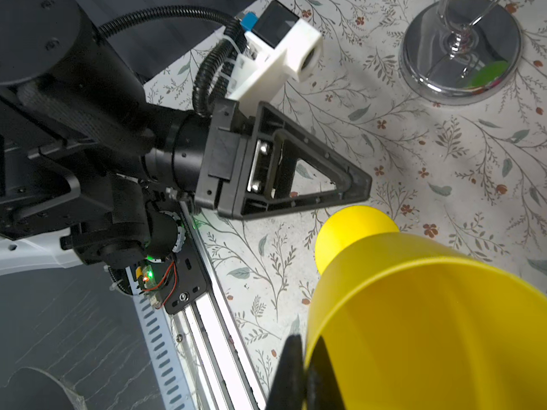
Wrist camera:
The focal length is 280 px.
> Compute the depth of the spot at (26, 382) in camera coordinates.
about 48.9 centimeters
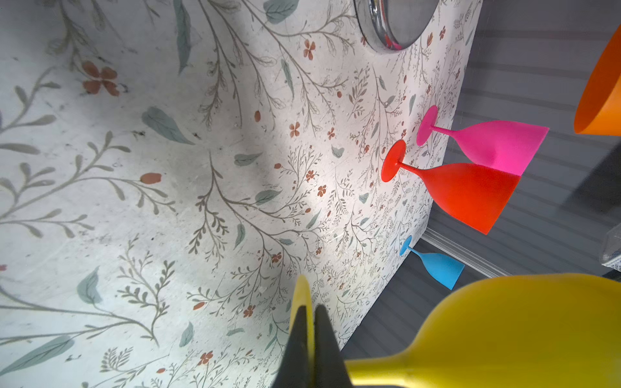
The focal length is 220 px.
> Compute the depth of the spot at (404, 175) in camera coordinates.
about 46.6 centimeters
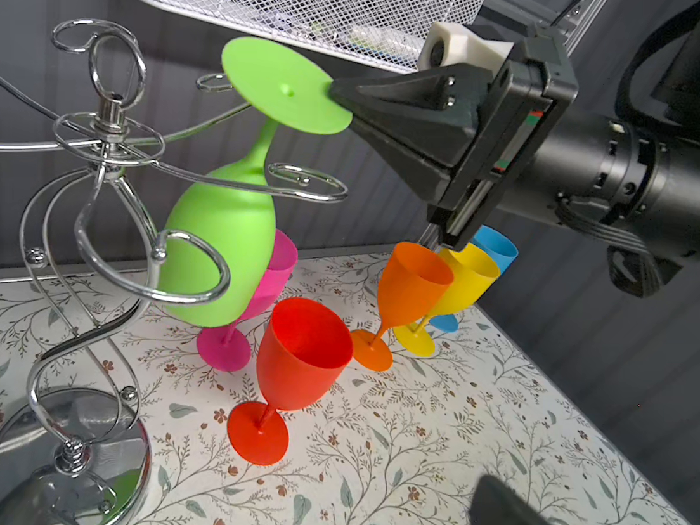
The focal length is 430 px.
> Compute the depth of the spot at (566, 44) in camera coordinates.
about 84.7 centimeters
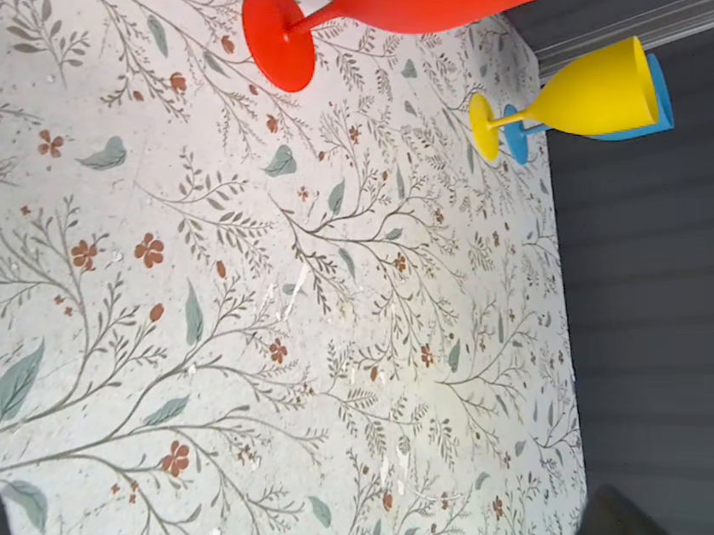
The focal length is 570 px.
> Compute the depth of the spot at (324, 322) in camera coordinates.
about 39.4 centimeters
